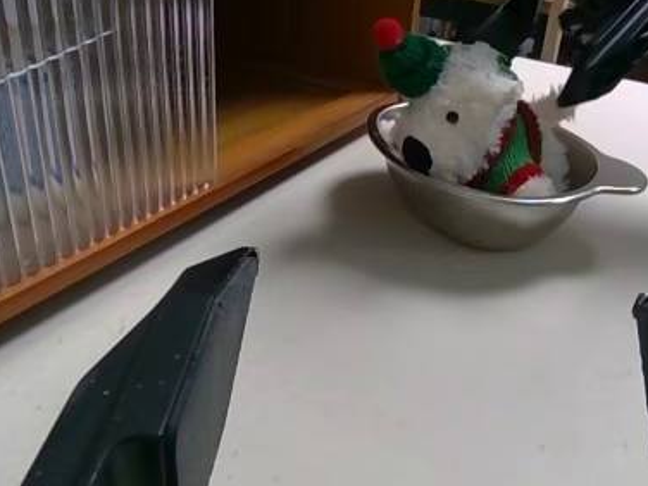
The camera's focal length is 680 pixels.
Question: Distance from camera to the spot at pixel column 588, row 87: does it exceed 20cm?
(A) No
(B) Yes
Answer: B

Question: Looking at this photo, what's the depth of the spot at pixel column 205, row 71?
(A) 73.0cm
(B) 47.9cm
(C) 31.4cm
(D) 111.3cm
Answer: C

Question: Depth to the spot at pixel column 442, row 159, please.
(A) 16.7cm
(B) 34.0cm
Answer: B

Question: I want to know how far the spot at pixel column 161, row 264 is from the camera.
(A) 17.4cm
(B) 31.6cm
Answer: B

